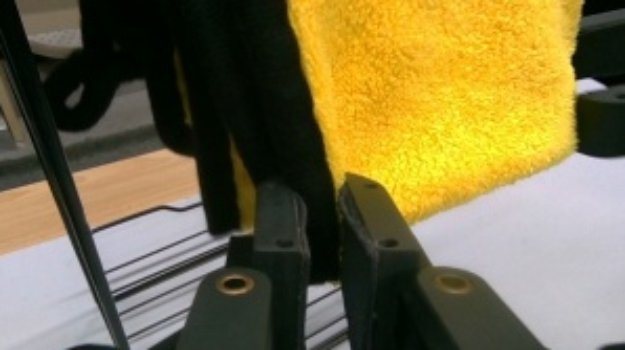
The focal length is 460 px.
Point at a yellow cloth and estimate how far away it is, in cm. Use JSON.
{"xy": [435, 15], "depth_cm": 13.4}
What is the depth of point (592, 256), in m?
0.393
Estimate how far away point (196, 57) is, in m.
0.099
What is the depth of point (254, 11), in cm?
8.8
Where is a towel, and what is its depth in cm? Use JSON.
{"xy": [374, 47], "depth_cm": 13.0}
